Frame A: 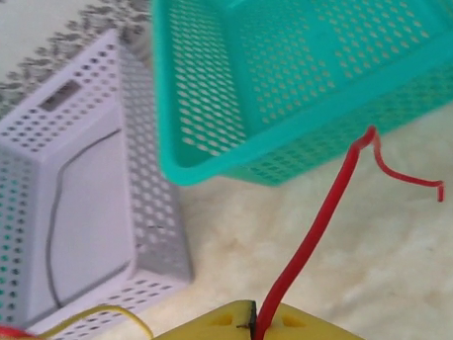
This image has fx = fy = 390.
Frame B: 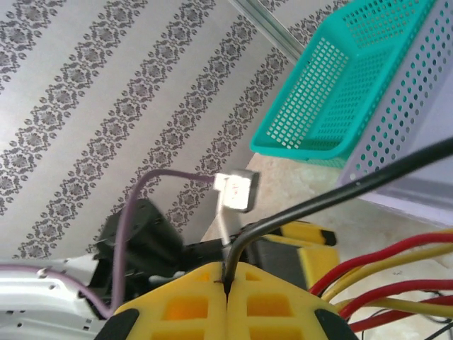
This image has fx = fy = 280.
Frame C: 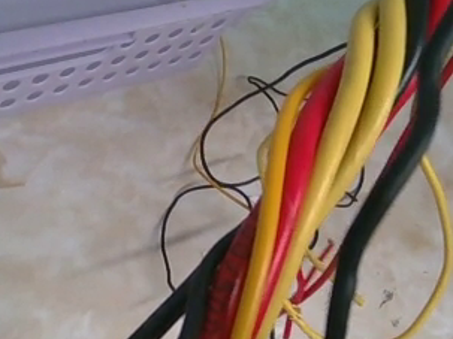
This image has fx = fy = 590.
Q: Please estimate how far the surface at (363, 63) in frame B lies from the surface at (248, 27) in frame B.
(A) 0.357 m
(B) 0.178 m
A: A
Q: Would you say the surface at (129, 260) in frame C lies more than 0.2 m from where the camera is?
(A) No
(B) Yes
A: B
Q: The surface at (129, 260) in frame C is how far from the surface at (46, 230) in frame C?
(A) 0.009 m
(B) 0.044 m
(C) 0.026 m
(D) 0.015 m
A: B
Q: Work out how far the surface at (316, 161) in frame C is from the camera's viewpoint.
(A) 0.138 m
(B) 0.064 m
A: B
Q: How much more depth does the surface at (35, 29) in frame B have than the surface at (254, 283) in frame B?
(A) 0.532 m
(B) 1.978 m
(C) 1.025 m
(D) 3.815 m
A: A
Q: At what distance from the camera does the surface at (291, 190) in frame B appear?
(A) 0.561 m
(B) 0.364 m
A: A
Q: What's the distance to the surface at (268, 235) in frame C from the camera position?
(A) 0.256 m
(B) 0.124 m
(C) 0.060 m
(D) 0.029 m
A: C
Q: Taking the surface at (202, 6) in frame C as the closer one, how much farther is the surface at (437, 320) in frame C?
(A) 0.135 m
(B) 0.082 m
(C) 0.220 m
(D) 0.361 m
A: B
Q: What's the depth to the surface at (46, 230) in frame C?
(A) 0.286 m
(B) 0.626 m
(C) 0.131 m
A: A
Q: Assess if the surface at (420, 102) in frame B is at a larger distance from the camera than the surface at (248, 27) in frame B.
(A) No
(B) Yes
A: A
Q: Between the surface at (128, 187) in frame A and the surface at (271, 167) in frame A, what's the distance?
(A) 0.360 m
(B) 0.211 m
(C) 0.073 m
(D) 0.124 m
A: D
